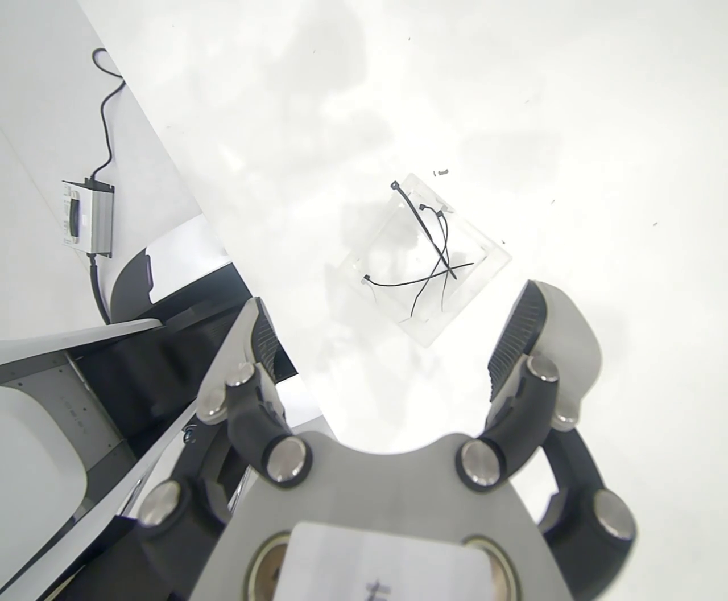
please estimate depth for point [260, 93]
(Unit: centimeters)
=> 21.5
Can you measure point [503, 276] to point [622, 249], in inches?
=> 3.6
